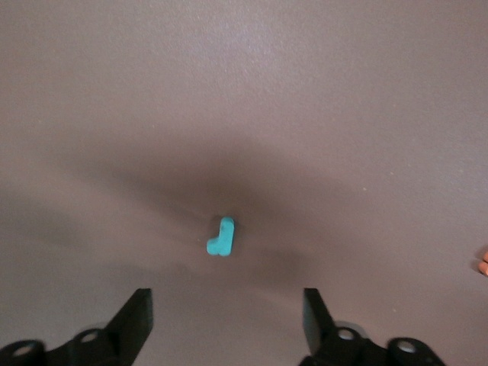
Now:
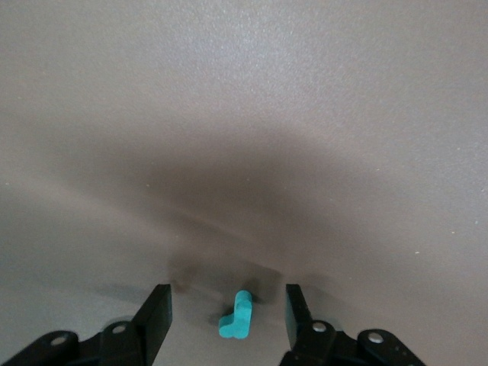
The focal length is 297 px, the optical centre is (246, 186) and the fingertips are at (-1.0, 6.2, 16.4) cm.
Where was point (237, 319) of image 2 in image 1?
[221, 239]
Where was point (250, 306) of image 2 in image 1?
[233, 229]
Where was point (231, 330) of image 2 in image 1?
[216, 248]
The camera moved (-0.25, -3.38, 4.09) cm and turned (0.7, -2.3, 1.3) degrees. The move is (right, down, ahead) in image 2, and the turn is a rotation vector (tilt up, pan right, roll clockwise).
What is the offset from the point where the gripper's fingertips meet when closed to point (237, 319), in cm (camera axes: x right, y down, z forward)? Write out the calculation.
Same point in image 1: (221, 239)
Lens distortion: small
With the camera's turn undone = (221, 239) rotated by (-0.7, 2.3, -1.3) degrees = (234, 243)
Disparity in y = 243 − 319 = -76 px
Pixels from centre = 243 − 186 = 57 px
Depth = (focal length × move down − pixels from centre × move ahead) ÷ disparity = (297 × (-3.38) − 57 × 4.09) ÷ (-76) = (-1003.86 − 233.13) ÷ (-76) = -1236.99 ÷ (-76) = 16.3 cm
Right of the camera = (x − centre x) × depth ÷ focal length = (237 − 246) × 16.3 ÷ 297 = -0.5 cm
Down from the camera = (y − centre y) × depth ÷ focal length = (319 − 186) × 16.3 ÷ 297 = 7.3 cm
From the fingertips = (right, down, depth) − fingertips = (-0.5, 7.3, 16.3) − (-1.0, 6.2, 16.4) = (0.5, 1.1, -0.1) cm
Would closing now pinch that exact spot? maybe
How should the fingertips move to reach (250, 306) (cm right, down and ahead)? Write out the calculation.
Same point in image 1: (233, 229)
Lens distortion: small
With the camera's turn undone = (233, 229) rotated by (-0.7, 2.3, -1.3) degrees = (246, 233)
Disparity in y = 233 − 306 = -73 px
Pixels from centre = 233 − 186 = 47 px
Depth = (focal length × move down − pixels from centre × move ahead) ÷ disparity = (297 × (-3.38) − 47 × 4.09) ÷ (-73) = (-1003.86 − 192.23) ÷ (-73) = -1196.09 ÷ (-73) = 16.4 cm
Right of the camera = (x − centre x) × depth ÷ focal length = (250 − 246) × 16.4 ÷ 297 = 0.2 cm
Down from the camera = (y − centre y) × depth ÷ focal length = (306 − 186) × 16.4 ÷ 297 = 6.6 cm
From the fingertips = (right, down, depth) − fingertips = (0.2, 6.6, 16.4) − (-1.0, 6.2, 16.4) = (1.2, 0.4, 0.0) cm
Would closing now pinch that exact spot? yes
